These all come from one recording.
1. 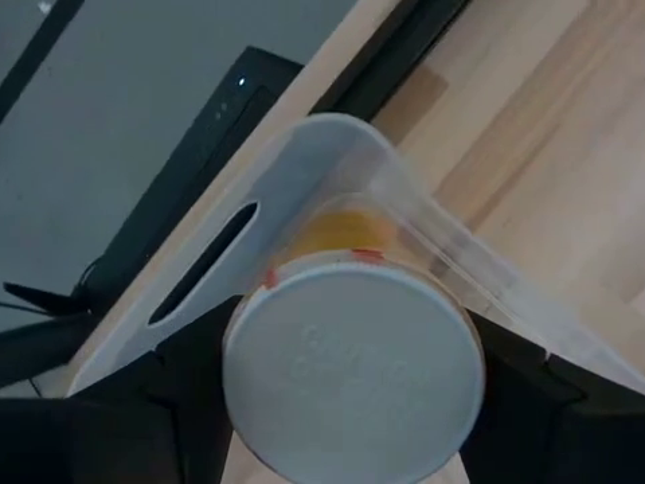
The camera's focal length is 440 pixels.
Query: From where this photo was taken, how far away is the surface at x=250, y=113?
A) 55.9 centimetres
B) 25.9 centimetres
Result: A
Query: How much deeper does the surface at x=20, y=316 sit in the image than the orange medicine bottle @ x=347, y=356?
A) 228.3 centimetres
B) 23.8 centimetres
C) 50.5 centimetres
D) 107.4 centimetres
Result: D
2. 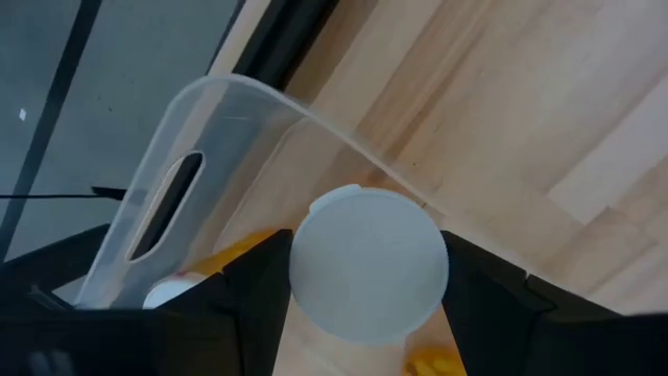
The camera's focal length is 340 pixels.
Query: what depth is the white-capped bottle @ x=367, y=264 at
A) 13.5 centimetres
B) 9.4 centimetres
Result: B
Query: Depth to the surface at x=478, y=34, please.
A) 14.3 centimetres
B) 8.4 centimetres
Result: A
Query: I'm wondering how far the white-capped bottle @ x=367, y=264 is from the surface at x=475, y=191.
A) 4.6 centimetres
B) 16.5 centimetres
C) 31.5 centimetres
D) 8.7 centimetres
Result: D
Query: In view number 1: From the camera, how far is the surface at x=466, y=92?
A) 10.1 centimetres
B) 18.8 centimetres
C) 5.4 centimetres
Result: B
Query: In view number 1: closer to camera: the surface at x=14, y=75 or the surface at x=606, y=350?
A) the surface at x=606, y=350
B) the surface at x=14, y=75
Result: A
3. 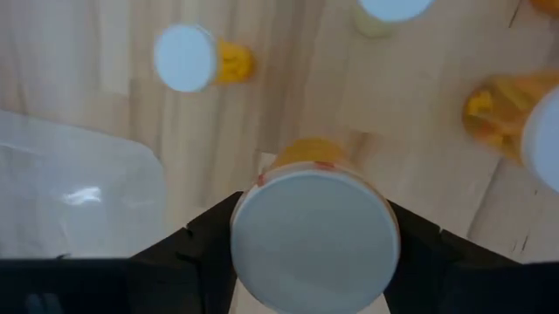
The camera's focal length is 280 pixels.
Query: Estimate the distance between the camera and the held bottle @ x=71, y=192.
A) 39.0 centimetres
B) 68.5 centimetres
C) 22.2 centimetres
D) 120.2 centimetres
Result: C
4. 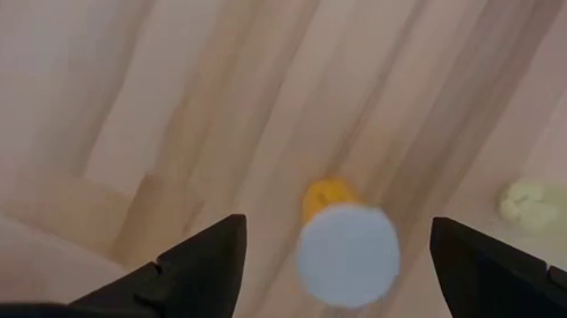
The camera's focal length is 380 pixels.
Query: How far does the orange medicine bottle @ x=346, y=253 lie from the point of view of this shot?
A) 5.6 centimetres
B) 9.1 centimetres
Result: B
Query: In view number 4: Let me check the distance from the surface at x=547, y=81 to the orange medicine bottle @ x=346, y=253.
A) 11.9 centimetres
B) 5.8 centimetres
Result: A
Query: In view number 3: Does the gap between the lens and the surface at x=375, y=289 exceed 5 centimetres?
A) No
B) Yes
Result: B
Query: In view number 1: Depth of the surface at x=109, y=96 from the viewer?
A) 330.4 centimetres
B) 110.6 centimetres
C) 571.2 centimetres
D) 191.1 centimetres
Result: B
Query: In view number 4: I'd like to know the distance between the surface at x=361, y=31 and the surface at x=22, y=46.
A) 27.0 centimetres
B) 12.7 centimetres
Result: B
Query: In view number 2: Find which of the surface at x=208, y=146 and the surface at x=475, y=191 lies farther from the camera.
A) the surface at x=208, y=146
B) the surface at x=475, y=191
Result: B
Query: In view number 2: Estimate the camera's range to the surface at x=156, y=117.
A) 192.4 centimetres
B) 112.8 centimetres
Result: B
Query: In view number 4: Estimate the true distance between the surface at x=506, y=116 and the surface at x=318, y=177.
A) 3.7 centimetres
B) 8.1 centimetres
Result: B
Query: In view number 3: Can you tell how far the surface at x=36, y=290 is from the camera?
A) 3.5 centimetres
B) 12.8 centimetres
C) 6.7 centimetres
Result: A
